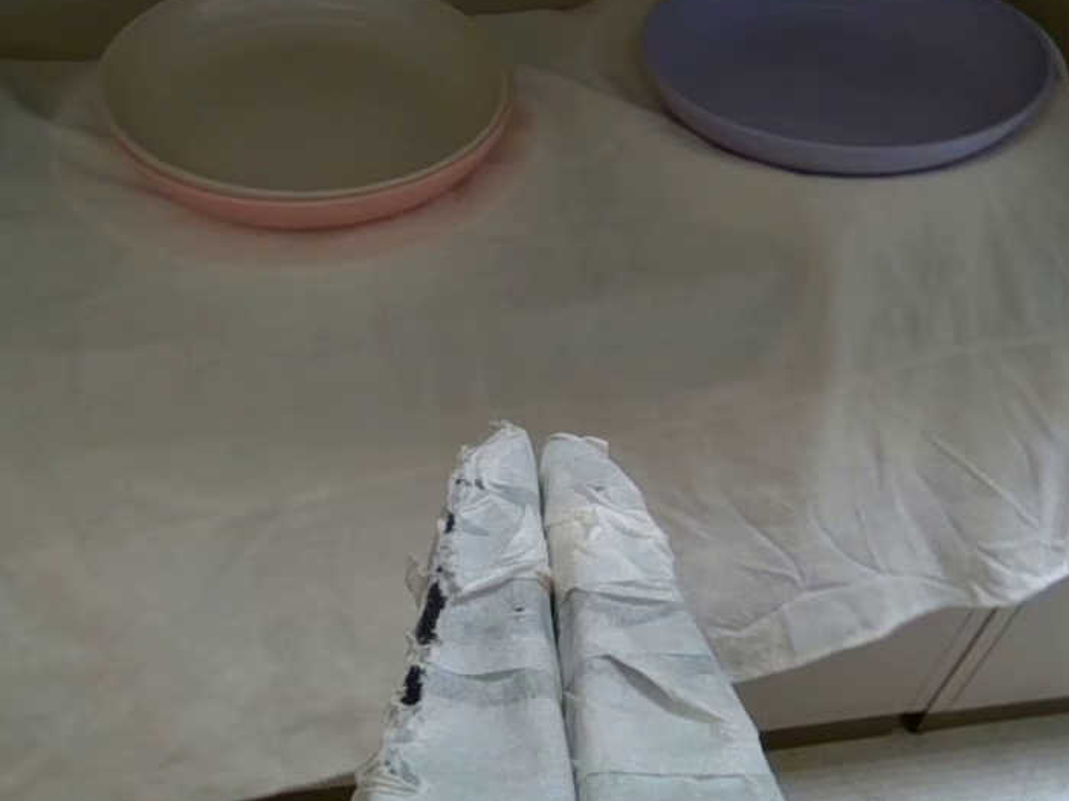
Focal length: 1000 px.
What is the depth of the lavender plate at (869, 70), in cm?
48.4
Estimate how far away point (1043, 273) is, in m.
0.466
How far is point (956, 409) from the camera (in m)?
0.476
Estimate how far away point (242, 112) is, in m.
0.498
